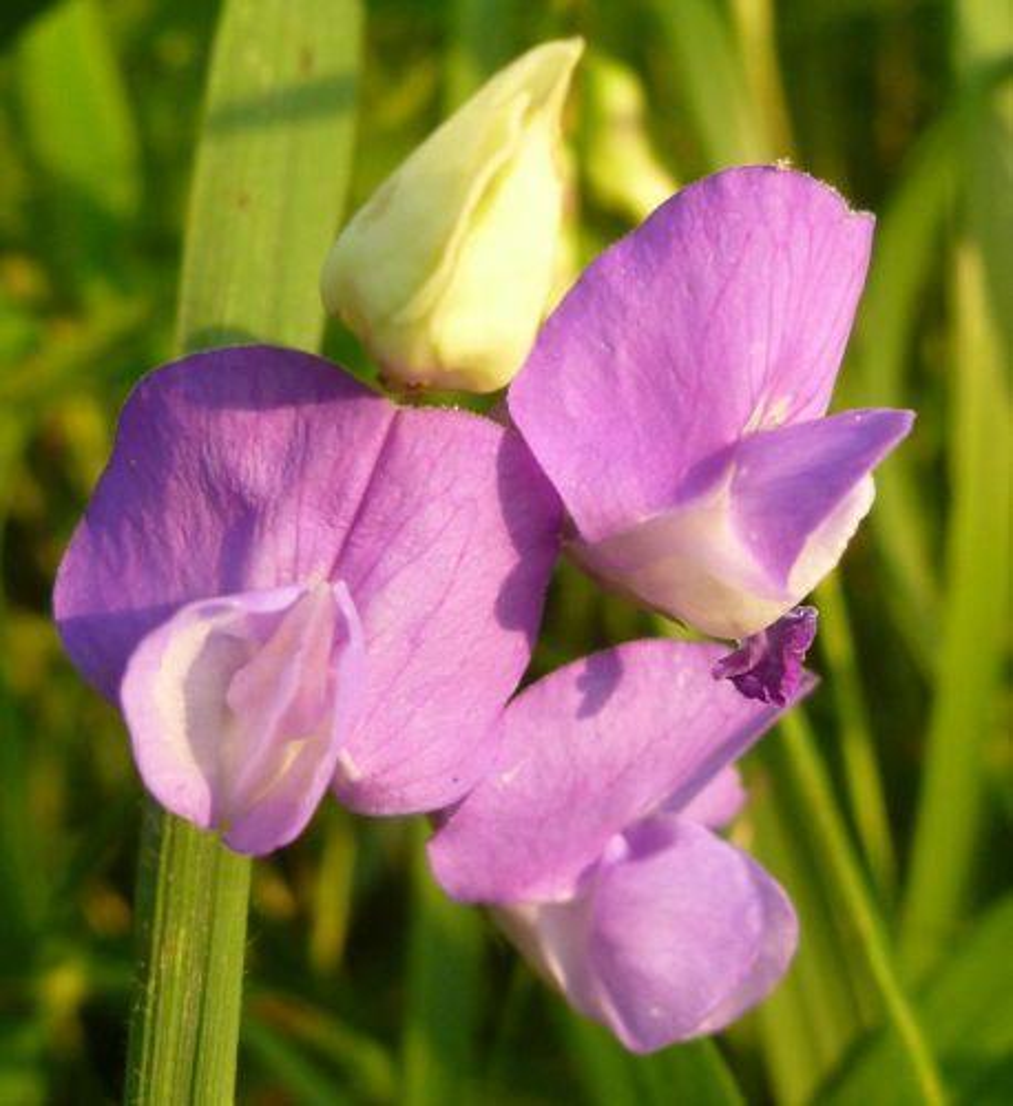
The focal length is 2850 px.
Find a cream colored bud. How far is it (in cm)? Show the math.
Location: (463, 235)
Opposite edges: (397, 381), (551, 45)
Size in the image = √((551 - 397)² + (381 - 45)²) = 370 px
Real size ≈ 1.3 cm
Depth = focal length × real size / size in the image = 2850 × 1.3 / 370 = 10.0 cm
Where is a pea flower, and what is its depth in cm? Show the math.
Location: (713, 410)
Opposite edges: (726, 171), (726, 671)
Size in the image = 671 - 171 = 500 px
Real size ≈ 1.8 cm
Depth = focal length × real size / size in the image = 2850 × 1.8 / 500 = 10.3 cm
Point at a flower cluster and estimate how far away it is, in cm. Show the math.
Location: (454, 529)
Opposite edges: (436, 874), (578, 51)
Size in the image = √((578 - 436)² + (874 - 51)²) = 835 px
Real size ≈ 2.9 cm
Depth = focal length × real size / size in the image = 2850 × 2.9 / 835 = 9.9 cm
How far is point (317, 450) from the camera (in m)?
0.099
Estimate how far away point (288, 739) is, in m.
0.097
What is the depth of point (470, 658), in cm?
10.1
